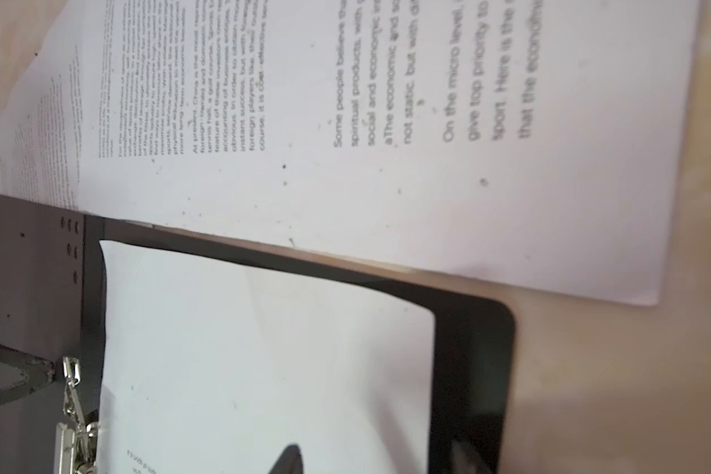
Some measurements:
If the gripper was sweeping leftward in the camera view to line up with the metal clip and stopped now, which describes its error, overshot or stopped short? stopped short
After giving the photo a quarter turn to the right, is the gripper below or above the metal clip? below
